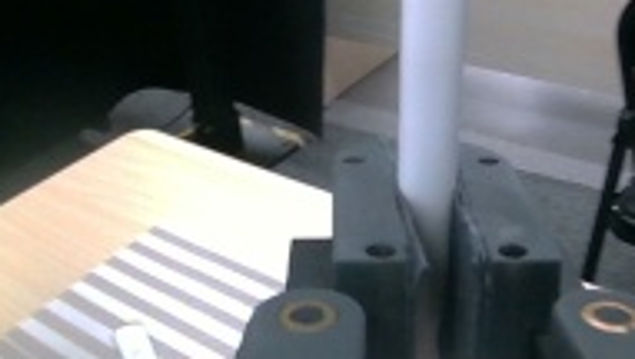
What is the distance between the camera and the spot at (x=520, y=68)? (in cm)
roughly 168.3 cm

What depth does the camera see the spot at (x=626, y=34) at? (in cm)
roughly 84.8 cm

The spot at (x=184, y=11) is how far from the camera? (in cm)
roughly 170.7 cm

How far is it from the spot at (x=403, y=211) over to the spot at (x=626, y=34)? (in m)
roughly 0.859 m

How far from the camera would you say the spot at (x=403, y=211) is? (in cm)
roughly 9.1 cm

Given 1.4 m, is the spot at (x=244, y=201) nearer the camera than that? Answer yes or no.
yes

